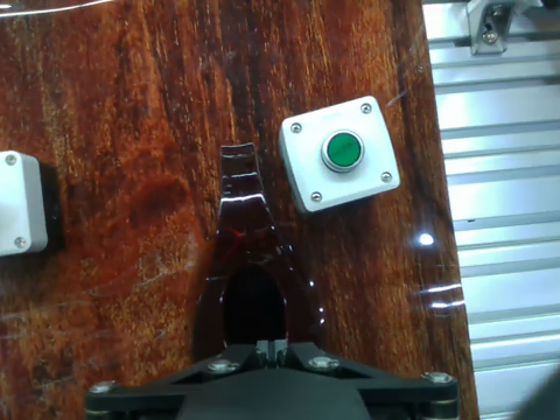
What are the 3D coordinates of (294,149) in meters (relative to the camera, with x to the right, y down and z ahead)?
(0.010, -0.043, 0.375)

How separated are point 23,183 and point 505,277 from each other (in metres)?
0.39

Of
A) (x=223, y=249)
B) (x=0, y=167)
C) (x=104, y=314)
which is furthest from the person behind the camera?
(x=104, y=314)

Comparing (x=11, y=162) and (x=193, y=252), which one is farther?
(x=193, y=252)

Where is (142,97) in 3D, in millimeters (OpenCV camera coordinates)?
(-116, -95, 445)

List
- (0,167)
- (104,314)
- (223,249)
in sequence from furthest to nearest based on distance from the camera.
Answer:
(104,314) → (0,167) → (223,249)

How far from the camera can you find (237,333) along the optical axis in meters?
0.31

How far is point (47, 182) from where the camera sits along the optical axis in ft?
1.44

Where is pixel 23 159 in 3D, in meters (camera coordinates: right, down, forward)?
(-0.181, -0.036, 0.375)

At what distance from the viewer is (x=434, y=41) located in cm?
46.2

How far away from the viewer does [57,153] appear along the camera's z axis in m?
0.44

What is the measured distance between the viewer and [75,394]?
0.43 metres

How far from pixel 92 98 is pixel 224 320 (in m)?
0.25

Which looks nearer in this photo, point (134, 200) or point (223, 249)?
point (223, 249)

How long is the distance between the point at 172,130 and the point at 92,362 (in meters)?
0.20

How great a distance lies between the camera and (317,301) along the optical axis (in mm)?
445

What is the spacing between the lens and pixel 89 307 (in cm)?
43.5

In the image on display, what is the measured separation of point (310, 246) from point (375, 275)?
0.197 ft

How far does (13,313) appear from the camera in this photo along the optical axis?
1.415 ft

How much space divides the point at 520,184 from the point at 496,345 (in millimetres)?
140

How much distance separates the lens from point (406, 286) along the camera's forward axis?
17.70 inches

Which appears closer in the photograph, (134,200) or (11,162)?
(11,162)

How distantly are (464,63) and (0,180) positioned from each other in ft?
1.26
